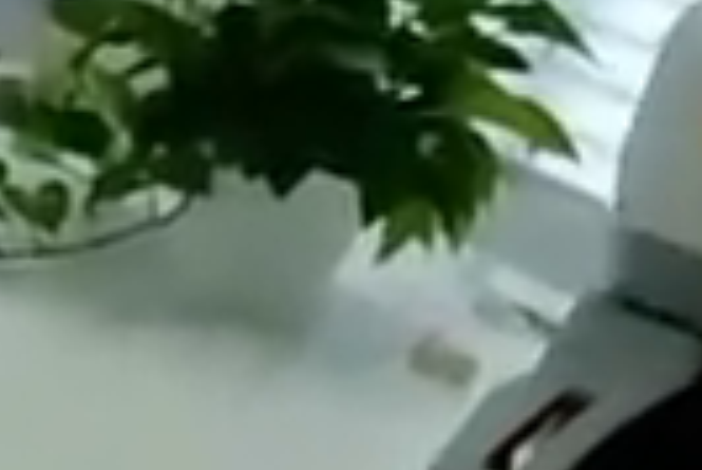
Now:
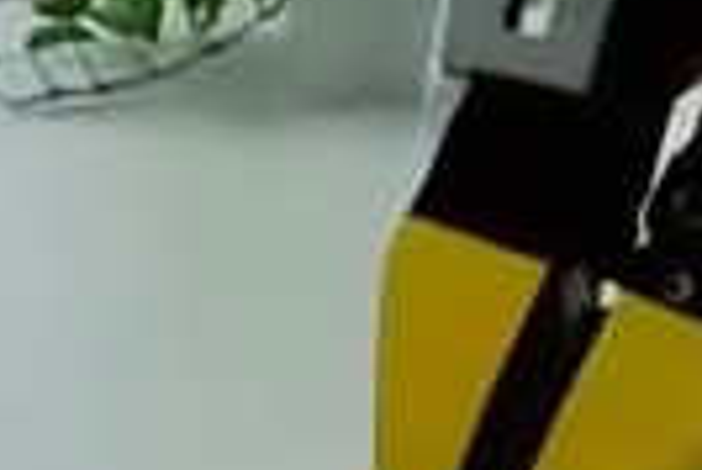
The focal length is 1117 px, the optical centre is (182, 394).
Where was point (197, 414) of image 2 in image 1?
out of view
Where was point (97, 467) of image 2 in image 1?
out of view
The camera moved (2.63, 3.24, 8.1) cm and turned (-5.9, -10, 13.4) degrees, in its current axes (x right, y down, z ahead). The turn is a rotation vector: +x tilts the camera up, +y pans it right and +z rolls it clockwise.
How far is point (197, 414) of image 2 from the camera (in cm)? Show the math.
In image 1: out of view, so can't triangulate
Depth ≈ 28.9 cm
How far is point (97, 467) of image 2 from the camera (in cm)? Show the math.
In image 1: out of view, so can't triangulate
Depth ≈ 26.2 cm
